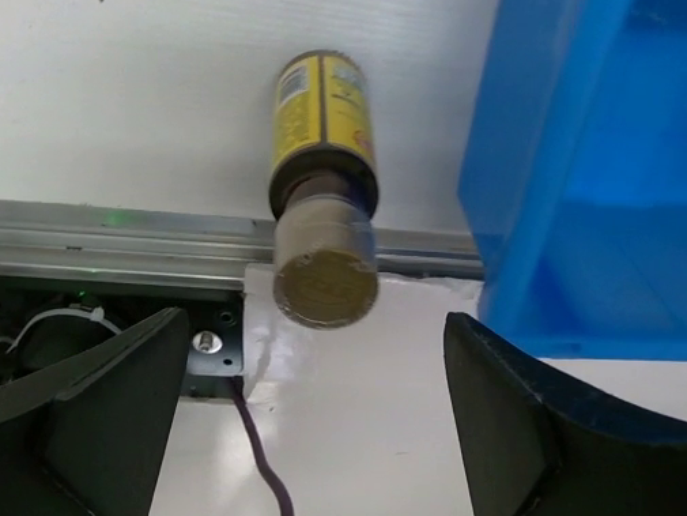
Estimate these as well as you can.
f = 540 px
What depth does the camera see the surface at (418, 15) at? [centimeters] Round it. approx. 24cm
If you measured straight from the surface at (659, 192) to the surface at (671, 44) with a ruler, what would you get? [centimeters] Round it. approx. 8cm
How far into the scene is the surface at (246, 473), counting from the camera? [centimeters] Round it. approx. 45cm
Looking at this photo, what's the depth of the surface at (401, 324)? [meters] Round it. approx. 0.35m
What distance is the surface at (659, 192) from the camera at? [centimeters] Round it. approx. 30cm
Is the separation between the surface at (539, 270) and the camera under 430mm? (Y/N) Y
